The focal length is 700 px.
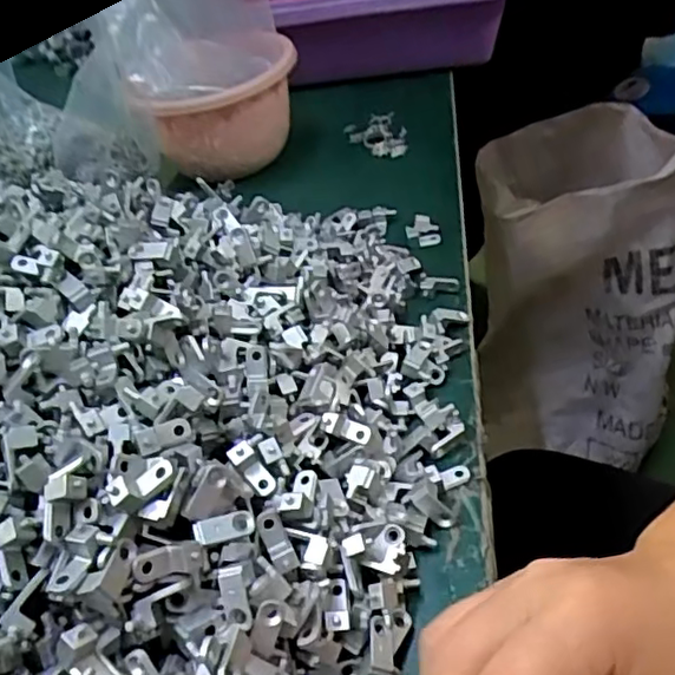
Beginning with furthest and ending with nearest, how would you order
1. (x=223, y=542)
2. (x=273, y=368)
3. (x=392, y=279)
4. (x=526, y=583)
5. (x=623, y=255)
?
(x=623, y=255) → (x=392, y=279) → (x=273, y=368) → (x=223, y=542) → (x=526, y=583)

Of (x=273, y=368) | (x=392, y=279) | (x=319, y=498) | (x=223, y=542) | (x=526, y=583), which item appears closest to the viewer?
(x=526, y=583)

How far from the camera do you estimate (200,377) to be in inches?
12.14

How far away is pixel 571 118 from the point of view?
1005 millimetres

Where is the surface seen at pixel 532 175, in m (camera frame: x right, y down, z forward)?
(0.292, -0.243, 1.050)

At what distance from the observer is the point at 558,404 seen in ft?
3.53

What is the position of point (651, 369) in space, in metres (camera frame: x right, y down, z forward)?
(0.454, 0.047, 1.014)

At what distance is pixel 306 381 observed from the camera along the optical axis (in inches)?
13.24

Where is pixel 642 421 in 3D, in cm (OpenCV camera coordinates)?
(44.8, 12.4, 103.3)

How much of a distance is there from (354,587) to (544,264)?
0.70m

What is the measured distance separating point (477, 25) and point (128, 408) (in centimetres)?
49.7

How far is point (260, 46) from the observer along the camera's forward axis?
0.62 metres

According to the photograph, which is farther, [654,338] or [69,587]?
[654,338]

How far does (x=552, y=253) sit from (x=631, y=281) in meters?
0.13

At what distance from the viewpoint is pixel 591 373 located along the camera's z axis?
1.05 meters

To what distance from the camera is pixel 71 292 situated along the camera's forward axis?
0.33m

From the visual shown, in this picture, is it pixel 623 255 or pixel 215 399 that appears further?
pixel 623 255

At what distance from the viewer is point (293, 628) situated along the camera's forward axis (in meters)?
0.26

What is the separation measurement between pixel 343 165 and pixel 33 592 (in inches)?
17.53

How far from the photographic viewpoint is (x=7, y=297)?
1.048 feet

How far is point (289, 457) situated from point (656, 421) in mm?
876

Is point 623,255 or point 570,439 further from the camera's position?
point 570,439

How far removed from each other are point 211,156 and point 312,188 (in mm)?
88
